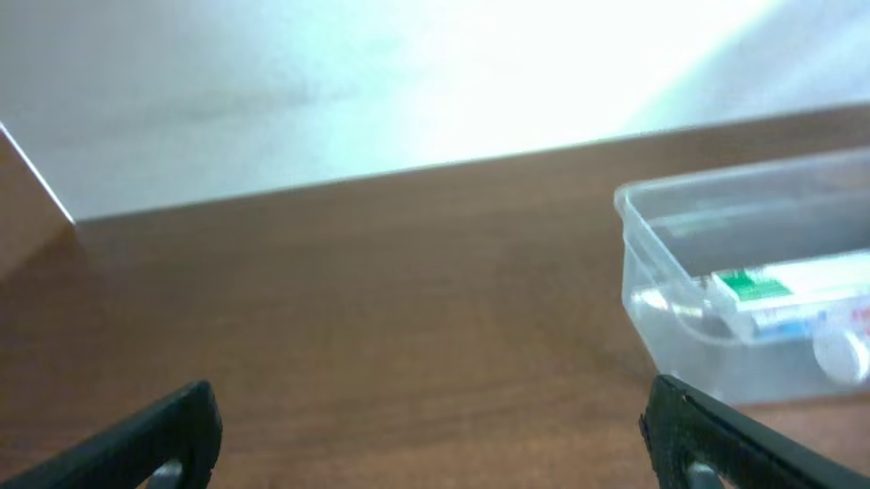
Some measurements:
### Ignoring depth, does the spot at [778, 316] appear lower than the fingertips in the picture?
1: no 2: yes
1

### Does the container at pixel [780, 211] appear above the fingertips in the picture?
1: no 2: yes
2

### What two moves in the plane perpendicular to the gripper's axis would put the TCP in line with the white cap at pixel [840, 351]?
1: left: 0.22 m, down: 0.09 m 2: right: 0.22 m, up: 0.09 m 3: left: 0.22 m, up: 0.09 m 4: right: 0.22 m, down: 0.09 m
4

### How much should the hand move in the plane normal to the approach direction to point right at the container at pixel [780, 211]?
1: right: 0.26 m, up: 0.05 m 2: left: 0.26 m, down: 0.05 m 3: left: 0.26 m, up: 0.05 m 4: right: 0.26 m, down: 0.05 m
4

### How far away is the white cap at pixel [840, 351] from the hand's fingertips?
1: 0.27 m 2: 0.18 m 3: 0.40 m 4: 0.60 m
1

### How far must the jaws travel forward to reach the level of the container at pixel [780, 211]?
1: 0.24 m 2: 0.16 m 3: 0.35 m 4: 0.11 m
1

